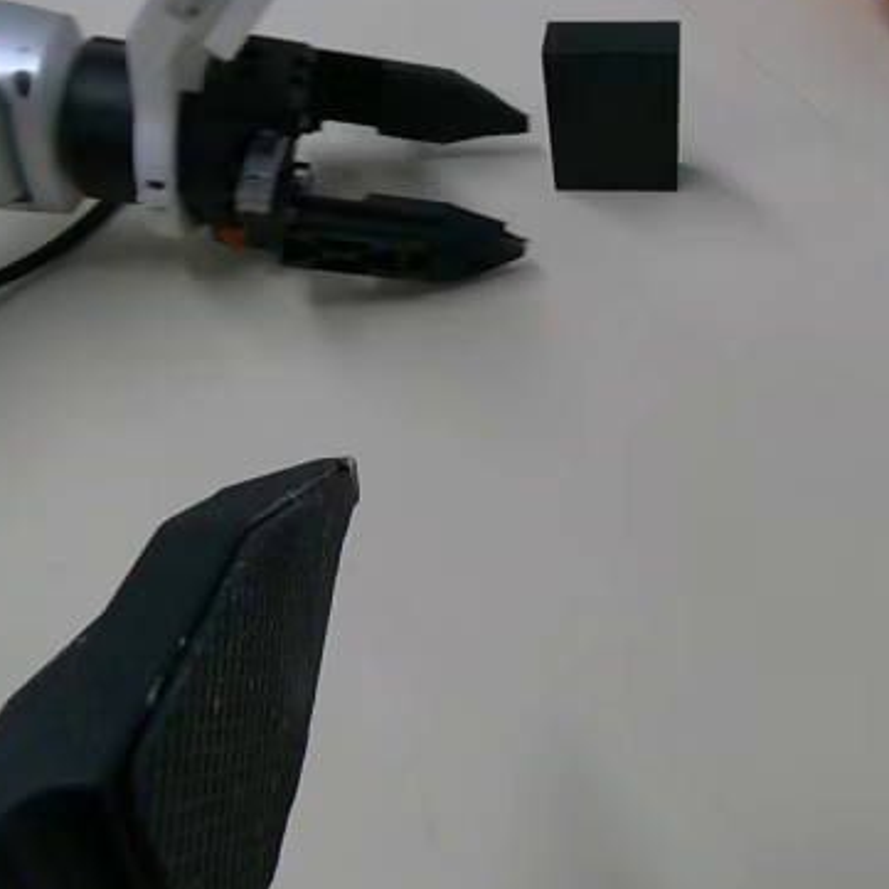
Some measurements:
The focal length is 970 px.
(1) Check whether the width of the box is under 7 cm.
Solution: Yes.
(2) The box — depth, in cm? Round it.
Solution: 32 cm.
